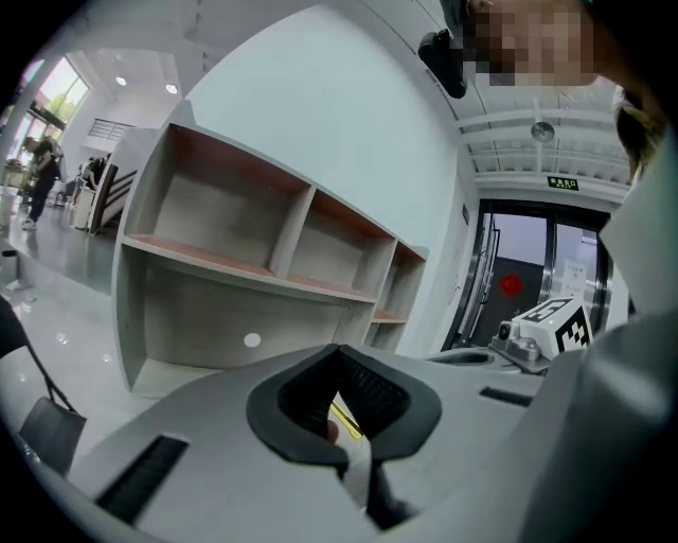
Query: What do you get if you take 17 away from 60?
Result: 60 minus 17 is 43.
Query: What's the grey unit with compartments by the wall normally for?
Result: Storing or displaying things
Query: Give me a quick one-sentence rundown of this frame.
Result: A fisheye view past a black-tipped gripper shows an empty grey shelving unit against a white wall, with glass doors on the right and a person close to the camera at the upper right.
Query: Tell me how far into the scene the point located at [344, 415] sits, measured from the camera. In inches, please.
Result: 14.2 inches
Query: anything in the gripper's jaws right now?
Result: Can't tell for sure; something yellow is visible between the fingertips
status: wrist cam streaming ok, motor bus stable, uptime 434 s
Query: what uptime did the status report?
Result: 434 s
